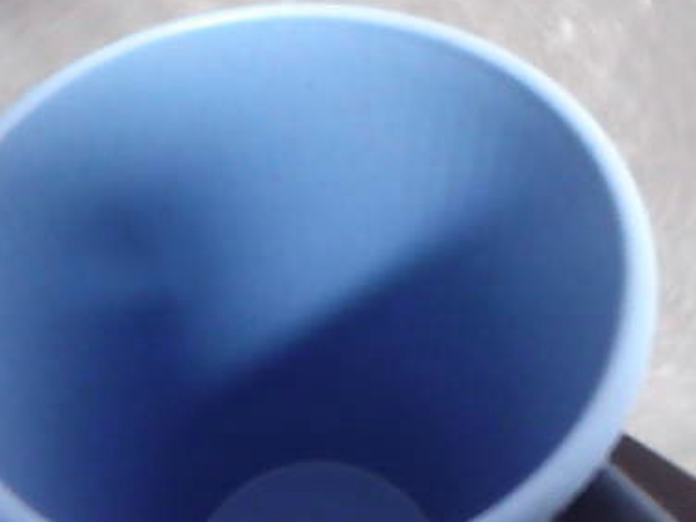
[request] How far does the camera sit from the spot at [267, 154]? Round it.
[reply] approx. 5 inches
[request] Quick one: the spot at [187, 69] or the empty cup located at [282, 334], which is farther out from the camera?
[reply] the empty cup located at [282, 334]
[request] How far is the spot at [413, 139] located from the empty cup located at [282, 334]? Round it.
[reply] approx. 2 inches
